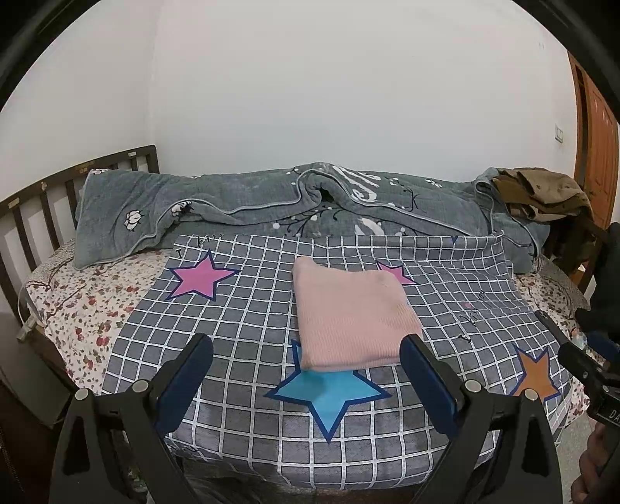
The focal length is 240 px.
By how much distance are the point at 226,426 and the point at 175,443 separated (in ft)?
0.290

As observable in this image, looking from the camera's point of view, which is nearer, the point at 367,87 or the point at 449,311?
the point at 449,311

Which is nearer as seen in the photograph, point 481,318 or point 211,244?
point 481,318

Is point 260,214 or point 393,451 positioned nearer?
point 393,451

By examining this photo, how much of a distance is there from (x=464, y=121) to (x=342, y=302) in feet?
3.451

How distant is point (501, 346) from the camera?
33.1cm

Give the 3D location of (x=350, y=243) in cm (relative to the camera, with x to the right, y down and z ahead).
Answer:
(12.4, -7.3, 66.0)

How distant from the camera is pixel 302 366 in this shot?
32.2 cm

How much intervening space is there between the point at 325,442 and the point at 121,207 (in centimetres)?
84.4

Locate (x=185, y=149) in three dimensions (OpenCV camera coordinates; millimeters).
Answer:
(-598, -593, 962)

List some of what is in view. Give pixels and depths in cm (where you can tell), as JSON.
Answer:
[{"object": "rumpled grey quilt", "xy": [310, 206], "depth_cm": 67.4}, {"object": "pink knitted garment", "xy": [351, 316], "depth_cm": 37.1}, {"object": "wooden headboard", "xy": [50, 218]}]

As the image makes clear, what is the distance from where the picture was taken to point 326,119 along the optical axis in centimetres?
85.6

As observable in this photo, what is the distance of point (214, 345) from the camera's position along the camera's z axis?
36.2 cm

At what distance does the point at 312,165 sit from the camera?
73.0cm

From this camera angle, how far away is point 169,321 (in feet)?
1.302

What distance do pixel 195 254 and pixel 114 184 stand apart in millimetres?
444

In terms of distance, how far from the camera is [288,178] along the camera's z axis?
0.725 m

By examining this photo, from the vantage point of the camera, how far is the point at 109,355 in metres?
0.316
